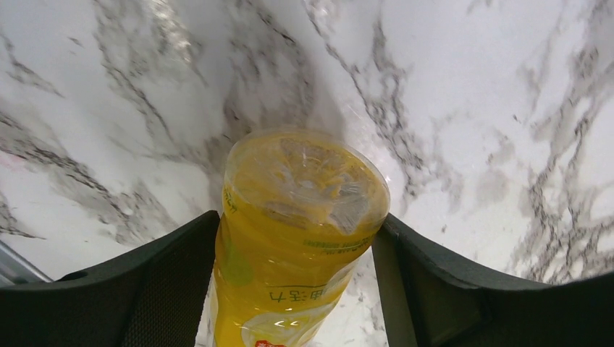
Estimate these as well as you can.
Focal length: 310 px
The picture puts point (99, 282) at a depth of 2.7 inches.
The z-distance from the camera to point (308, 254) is 4.3 inches.
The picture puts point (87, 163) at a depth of 6.1 inches.
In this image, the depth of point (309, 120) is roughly 6.2 inches.
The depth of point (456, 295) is 2.6 inches.
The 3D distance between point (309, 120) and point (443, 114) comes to 2.8 inches.
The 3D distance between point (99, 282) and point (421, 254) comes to 3.2 inches.
